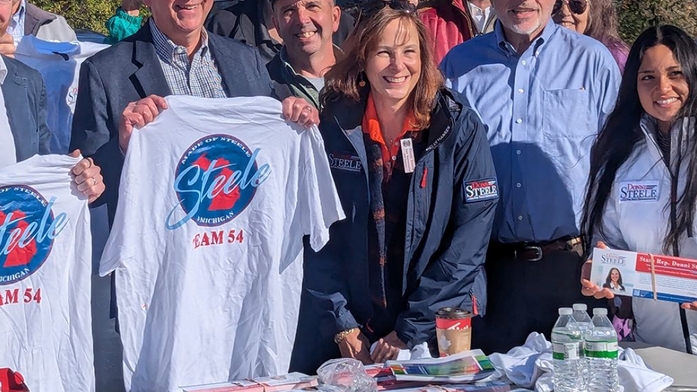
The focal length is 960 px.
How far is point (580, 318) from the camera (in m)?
3.31
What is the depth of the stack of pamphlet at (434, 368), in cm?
326.8
